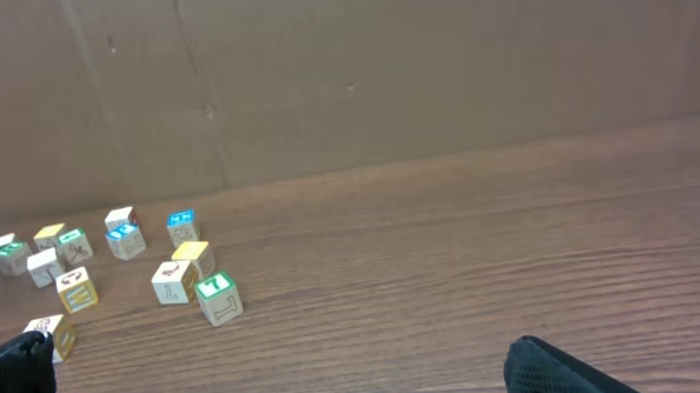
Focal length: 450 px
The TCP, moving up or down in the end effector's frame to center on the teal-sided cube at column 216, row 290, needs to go 16 cm down.
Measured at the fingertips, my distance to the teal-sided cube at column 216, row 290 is 30 cm.
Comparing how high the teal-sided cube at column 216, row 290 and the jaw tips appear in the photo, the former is higher.
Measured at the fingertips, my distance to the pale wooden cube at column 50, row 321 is 37 cm.
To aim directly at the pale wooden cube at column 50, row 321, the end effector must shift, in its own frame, down.
